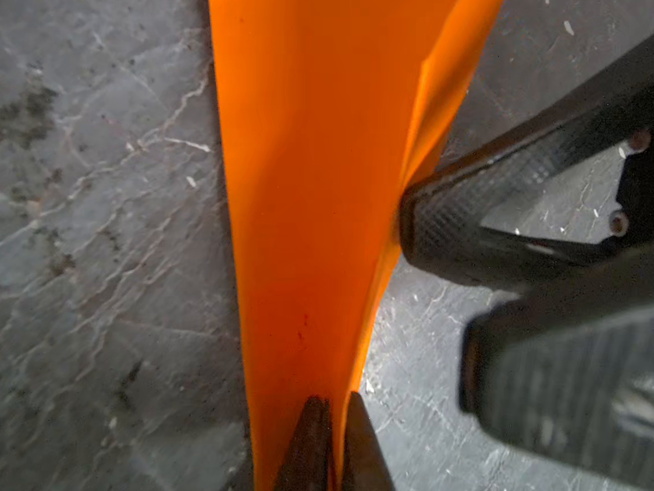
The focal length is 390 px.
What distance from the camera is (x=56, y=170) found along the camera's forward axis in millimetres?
75

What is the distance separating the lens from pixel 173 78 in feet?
0.273

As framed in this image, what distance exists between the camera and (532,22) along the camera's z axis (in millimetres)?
136

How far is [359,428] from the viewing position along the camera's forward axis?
8.8 cm

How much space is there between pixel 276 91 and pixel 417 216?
0.146 ft

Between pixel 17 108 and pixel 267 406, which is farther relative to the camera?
pixel 267 406

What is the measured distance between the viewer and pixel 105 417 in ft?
0.269

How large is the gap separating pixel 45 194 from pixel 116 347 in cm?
3.1

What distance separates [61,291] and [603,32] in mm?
209

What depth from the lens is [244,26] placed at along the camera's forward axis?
0.087 metres

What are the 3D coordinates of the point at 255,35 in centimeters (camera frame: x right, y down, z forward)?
(-1.7, -4.6, 8.8)

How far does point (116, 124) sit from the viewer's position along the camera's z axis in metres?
0.079

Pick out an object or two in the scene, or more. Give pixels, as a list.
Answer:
- paper (317, 110)

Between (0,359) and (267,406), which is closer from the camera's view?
(0,359)

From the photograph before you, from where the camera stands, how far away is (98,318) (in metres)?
0.080

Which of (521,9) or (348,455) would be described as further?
(521,9)

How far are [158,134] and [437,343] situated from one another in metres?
0.093

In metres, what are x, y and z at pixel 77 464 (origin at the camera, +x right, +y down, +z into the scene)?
(-0.048, 0.039, 0.081)
